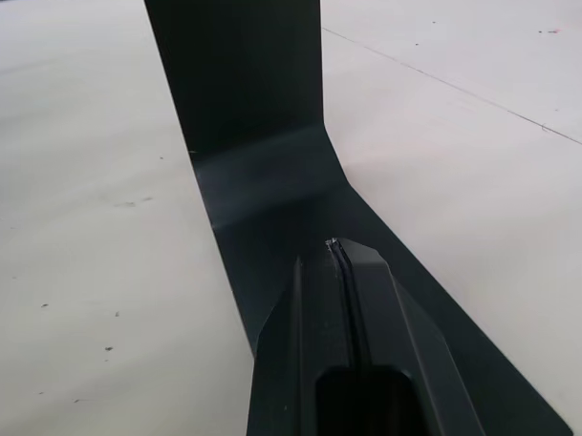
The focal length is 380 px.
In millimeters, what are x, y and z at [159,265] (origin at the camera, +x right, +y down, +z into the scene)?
(-42, 15, 120)

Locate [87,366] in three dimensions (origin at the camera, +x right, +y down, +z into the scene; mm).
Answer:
(-52, 38, 96)

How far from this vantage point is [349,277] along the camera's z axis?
72 millimetres

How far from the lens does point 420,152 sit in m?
0.159

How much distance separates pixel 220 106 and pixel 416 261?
0.080 metres

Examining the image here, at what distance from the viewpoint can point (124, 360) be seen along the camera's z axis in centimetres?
9.7

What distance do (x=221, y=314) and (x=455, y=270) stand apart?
0.228 ft

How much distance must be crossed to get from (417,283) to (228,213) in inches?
2.54

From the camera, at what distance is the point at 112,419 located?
0.086 metres

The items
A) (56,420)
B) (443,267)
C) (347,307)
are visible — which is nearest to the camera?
(347,307)

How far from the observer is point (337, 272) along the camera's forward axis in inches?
2.95

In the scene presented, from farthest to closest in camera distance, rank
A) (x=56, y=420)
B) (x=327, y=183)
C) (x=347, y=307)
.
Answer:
(x=327, y=183) → (x=56, y=420) → (x=347, y=307)

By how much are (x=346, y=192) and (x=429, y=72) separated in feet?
0.399

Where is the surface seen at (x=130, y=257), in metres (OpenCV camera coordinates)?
(-0.053, 0.013, 0.124)

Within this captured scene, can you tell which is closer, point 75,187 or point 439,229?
point 439,229

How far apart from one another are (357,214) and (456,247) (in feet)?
0.109

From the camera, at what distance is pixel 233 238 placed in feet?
0.402

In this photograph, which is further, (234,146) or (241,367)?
(234,146)

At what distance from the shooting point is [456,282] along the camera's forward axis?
0.109m

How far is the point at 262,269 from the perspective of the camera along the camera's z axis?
113 millimetres

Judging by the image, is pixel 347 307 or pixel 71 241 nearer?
pixel 347 307

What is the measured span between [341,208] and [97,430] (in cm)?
9.3

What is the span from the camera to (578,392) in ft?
0.278
